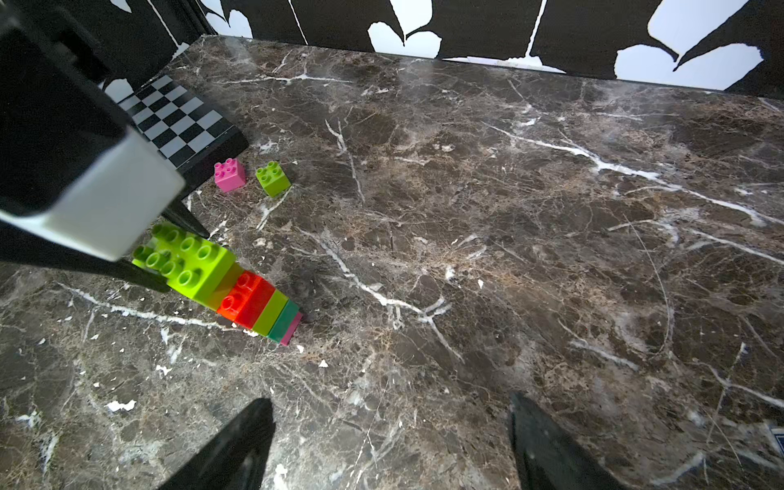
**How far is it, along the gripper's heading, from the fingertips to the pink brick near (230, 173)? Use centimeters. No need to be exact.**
It's 31 centimeters.

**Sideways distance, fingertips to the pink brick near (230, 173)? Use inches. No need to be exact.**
8 inches left, roughly.

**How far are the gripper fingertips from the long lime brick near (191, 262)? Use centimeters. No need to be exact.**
Close to 14 centimeters.

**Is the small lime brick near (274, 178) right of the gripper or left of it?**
Should be left.

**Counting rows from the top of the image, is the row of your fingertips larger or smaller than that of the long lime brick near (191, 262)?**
The row number is larger for the fingertips.

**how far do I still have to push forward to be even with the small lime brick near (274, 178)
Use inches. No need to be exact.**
Roughly 11 inches ahead of the tips.

